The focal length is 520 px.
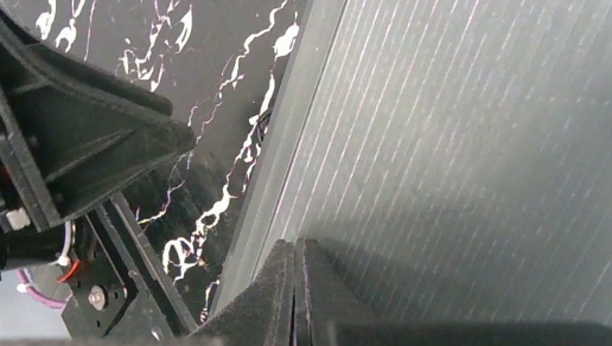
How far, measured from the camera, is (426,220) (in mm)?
128

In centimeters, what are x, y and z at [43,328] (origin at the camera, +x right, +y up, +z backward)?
(-25.1, -14.9, -48.5)

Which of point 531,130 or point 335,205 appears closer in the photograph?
point 531,130

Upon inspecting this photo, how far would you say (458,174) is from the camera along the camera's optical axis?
4.83 inches

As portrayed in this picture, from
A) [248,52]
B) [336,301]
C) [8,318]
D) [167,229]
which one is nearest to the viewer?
[336,301]

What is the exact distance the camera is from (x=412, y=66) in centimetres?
13.0

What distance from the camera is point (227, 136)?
316 millimetres

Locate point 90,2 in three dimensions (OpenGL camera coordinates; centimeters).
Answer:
(-16.8, 13.3, -40.2)

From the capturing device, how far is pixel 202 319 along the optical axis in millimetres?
341

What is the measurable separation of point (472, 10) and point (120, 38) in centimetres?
31.9

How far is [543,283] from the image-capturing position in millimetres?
111

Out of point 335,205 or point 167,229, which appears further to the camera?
point 167,229

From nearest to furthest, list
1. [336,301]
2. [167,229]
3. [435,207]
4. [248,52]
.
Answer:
[336,301] < [435,207] < [248,52] < [167,229]

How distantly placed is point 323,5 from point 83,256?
1.178 ft

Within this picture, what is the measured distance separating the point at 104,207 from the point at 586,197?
369mm

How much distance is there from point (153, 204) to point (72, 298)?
152mm

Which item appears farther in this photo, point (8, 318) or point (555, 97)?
point (8, 318)

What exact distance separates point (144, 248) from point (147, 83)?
0.394 ft

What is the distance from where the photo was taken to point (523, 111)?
0.372 feet

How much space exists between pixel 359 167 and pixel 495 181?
0.120ft

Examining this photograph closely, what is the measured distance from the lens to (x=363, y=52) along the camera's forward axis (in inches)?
5.44

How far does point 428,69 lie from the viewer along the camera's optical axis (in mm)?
127

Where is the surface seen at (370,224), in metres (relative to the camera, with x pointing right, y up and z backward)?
(0.017, -0.014, -0.138)
